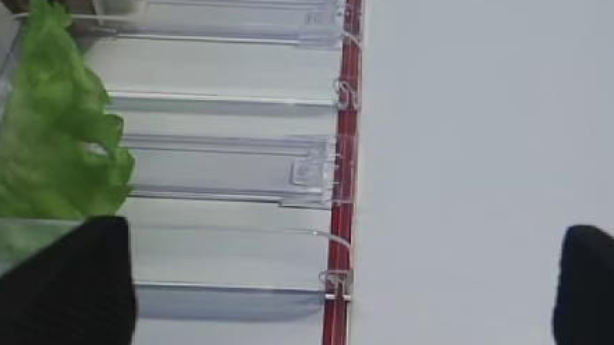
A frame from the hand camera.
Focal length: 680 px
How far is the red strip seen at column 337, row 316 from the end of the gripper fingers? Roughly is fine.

19 centimetres

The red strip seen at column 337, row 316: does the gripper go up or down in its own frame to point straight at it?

down

